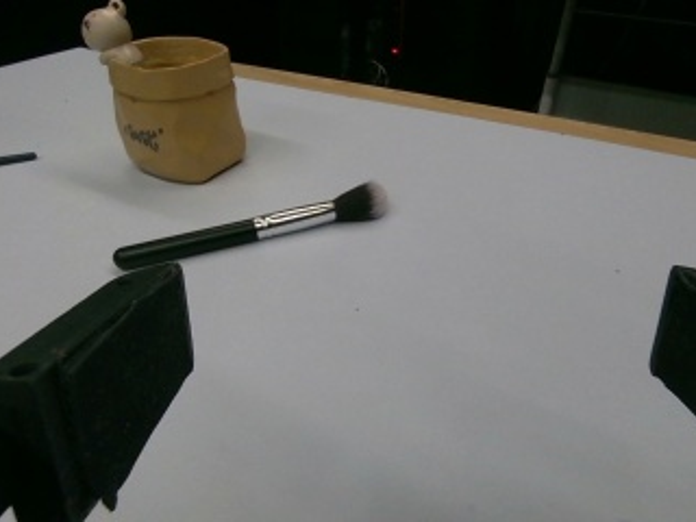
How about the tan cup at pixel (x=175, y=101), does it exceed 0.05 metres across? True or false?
True.
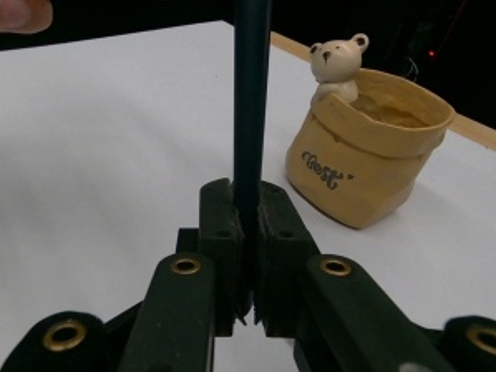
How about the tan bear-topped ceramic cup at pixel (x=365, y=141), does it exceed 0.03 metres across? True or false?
True.
